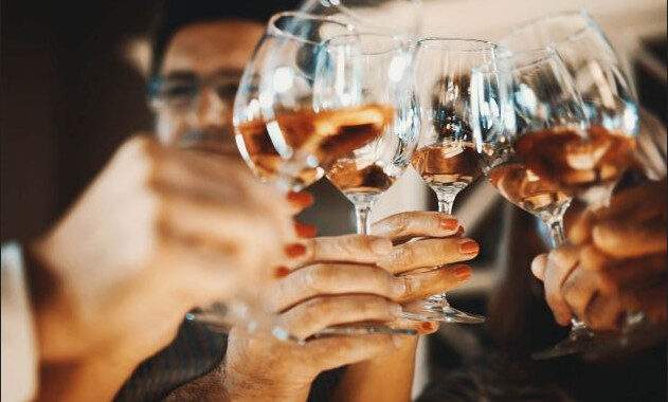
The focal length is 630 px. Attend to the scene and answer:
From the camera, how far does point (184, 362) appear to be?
0.89 metres

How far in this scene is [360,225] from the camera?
0.53m

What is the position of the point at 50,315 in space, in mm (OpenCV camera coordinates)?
(-187, 76, 412)

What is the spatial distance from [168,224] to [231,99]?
0.55ft

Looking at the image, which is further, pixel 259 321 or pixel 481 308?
pixel 481 308

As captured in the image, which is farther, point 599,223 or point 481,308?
point 481,308

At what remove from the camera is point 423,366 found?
1258 mm

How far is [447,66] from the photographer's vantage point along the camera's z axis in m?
0.54

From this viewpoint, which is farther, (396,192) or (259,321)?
(396,192)

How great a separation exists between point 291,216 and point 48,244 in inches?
6.4

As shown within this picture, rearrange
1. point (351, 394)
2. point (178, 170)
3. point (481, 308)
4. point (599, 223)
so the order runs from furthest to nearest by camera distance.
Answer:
point (481, 308) > point (351, 394) > point (599, 223) > point (178, 170)

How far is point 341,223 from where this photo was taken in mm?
1305

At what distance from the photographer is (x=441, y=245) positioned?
558 mm

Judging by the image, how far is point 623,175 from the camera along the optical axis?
435mm

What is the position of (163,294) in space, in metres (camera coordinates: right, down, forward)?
(-0.11, 0.06, 0.42)

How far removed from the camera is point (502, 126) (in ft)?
1.61

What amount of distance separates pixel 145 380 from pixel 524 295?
2.06 feet

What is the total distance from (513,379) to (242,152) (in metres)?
0.74

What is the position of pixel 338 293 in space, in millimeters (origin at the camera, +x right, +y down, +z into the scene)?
(3, 70, 472)

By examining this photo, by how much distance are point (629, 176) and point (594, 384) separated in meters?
0.72

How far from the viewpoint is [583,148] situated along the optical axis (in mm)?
420

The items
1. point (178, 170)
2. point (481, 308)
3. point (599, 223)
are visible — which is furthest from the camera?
point (481, 308)

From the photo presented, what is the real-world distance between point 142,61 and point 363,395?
1.58ft
